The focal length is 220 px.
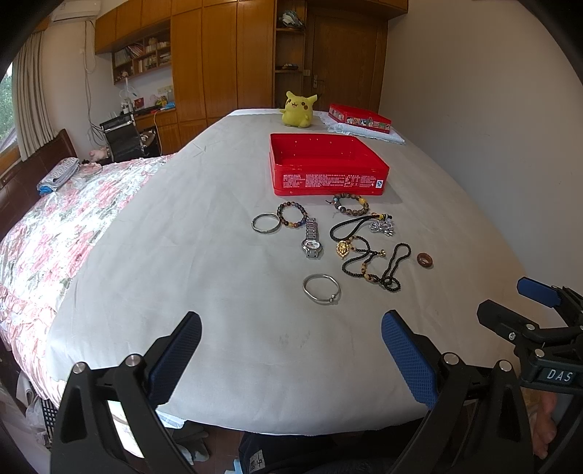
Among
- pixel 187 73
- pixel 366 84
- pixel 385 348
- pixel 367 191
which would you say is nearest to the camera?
pixel 385 348

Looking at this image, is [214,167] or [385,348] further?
[214,167]

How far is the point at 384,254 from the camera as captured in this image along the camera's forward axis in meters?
0.33

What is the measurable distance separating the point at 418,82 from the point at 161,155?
2906mm

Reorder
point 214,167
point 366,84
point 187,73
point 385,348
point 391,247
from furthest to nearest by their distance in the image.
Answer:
point 366,84
point 187,73
point 214,167
point 391,247
point 385,348

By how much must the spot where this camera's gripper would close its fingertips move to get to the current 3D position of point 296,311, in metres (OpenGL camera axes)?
(0.006, -0.041, -0.128)

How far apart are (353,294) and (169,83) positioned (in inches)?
133.82

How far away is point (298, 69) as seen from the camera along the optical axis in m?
1.82

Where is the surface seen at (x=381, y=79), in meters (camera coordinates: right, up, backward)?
(1.157, 2.167, -2.098)

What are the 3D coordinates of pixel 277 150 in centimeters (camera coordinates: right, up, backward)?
(-4.0, 27.2, -58.0)

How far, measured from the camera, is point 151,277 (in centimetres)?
28.2

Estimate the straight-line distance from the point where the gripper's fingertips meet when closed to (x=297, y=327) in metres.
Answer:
0.13

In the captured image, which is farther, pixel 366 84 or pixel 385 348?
pixel 366 84

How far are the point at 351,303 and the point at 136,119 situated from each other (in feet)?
9.82

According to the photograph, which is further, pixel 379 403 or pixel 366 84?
pixel 366 84

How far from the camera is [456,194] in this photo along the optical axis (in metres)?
0.52

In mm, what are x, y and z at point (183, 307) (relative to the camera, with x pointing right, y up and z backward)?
(-137, -76, -254)

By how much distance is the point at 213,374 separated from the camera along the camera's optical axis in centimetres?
19.9

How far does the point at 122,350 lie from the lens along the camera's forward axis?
197 mm

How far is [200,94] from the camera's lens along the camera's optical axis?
1817 mm

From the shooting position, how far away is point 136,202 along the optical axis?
425mm

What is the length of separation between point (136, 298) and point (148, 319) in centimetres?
4.5

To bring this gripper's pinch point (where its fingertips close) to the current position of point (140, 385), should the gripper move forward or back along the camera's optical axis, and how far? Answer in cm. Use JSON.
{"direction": "back", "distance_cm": 8.0}

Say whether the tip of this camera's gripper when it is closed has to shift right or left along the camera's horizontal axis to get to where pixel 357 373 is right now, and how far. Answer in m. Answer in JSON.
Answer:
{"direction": "right", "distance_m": 0.072}

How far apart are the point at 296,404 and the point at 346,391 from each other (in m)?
0.05

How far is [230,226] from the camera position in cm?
36.8

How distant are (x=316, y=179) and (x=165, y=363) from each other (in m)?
0.41
